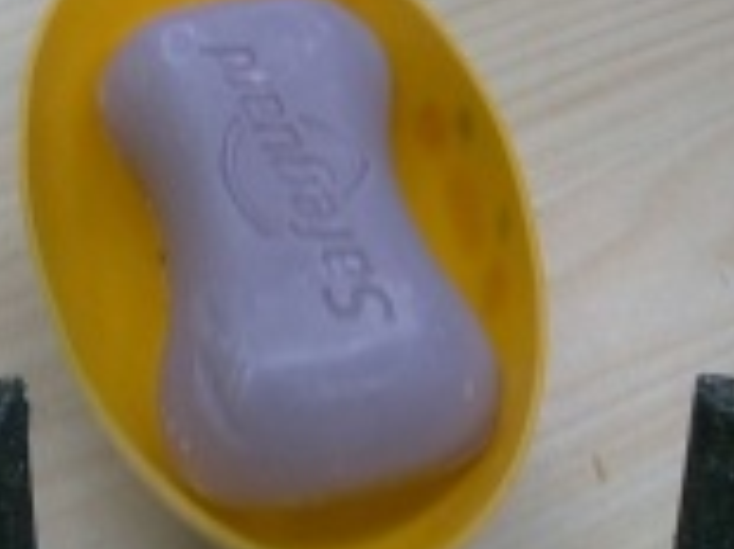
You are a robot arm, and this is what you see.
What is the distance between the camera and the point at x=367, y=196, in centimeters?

About 16.8 centimeters

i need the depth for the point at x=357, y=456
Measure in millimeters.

About 151 millimeters

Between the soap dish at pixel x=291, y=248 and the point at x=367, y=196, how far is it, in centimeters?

About 1.7 centimeters

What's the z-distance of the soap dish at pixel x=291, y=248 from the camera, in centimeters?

About 16.0 centimeters

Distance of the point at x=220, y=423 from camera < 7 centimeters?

No

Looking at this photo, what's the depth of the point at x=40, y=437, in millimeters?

About 188 millimeters

